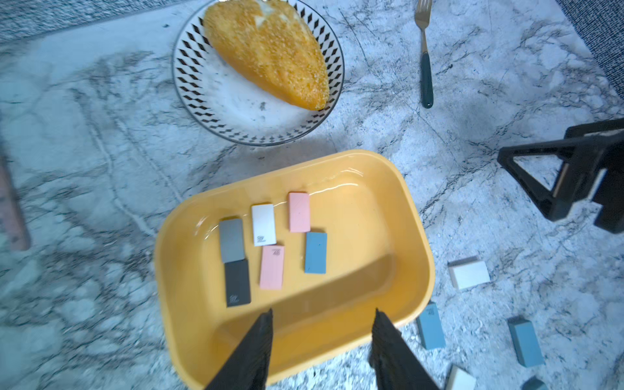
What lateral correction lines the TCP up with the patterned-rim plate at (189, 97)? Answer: 14.9 cm to the left
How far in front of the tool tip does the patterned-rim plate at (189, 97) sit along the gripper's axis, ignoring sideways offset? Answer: 21.1 cm
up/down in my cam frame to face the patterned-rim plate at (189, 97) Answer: up
